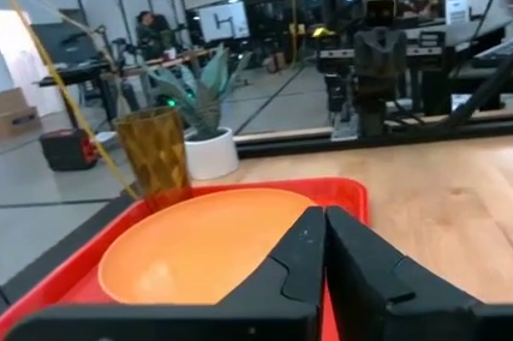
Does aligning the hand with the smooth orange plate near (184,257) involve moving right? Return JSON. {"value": false}
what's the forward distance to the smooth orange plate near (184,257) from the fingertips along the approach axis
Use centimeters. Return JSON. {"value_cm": 29.9}
